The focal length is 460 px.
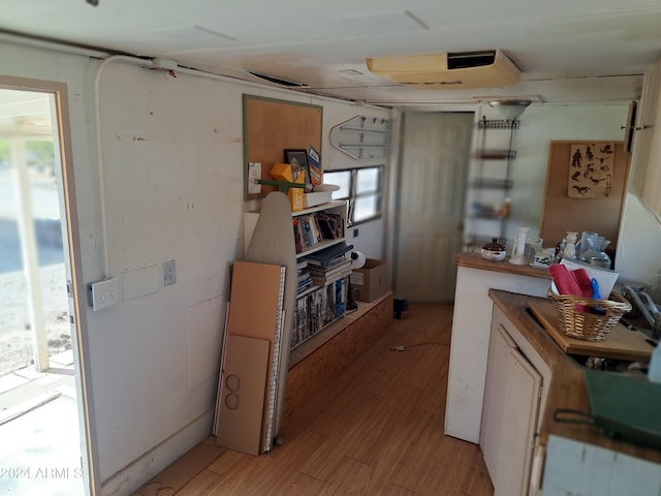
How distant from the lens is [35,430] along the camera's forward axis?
271cm

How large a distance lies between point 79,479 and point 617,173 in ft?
14.9

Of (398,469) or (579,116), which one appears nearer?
(398,469)

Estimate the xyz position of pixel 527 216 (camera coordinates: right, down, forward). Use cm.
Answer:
(187, -30, 440)

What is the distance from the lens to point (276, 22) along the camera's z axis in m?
1.39

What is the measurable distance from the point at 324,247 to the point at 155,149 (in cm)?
152

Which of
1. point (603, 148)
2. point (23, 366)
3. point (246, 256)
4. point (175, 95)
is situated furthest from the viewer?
point (603, 148)

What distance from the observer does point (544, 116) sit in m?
4.23

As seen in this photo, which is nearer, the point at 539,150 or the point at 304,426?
the point at 304,426

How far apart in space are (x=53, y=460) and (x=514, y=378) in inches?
94.4

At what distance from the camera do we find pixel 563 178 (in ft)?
13.8

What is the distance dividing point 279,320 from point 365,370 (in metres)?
1.27

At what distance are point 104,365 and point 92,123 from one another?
106 centimetres

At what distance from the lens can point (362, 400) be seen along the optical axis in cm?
320

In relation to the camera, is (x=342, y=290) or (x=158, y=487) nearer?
(x=158, y=487)

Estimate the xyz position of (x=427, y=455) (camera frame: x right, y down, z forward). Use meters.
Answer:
(0.55, 1.17, 2.62)

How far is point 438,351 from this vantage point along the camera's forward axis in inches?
156

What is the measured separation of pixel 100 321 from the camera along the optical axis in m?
2.05

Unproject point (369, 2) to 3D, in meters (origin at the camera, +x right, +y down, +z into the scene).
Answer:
(0.10, -0.62, 1.18)

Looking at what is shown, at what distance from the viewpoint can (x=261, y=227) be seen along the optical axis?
2.74 meters

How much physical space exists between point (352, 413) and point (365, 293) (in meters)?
1.33

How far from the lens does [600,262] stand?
2.21 meters

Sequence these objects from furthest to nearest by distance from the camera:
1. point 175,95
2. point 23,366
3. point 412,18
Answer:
point 23,366 → point 175,95 → point 412,18
